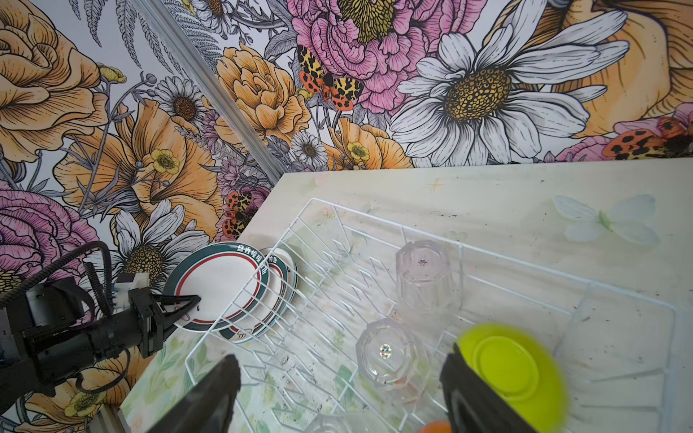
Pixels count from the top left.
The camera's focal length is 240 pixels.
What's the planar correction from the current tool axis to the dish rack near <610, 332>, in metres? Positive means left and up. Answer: (-0.307, -0.131)
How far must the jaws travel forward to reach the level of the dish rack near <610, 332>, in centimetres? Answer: 13.0
